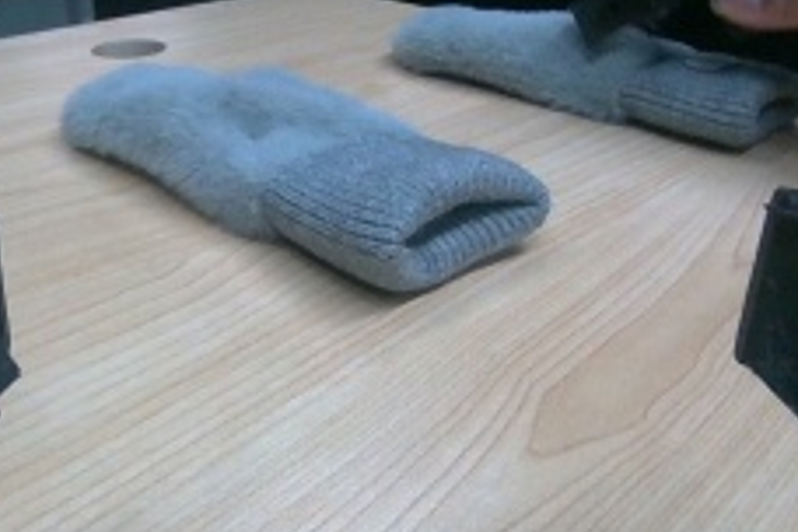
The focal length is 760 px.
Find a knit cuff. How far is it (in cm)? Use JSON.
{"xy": [400, 208], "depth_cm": 23.6}
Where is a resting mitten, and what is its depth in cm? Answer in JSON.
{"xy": [302, 169], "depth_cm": 26.2}
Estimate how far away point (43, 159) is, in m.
0.35
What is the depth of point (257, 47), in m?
0.52
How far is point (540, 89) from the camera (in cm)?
40.5
